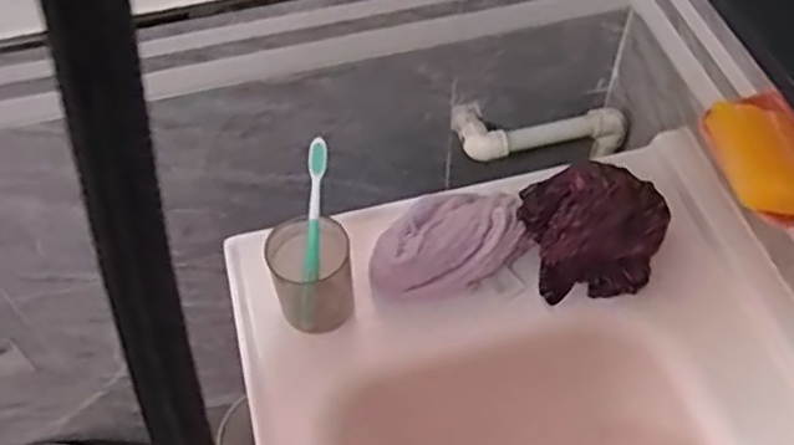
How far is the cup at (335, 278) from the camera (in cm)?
71.7
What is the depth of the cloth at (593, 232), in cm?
75.5
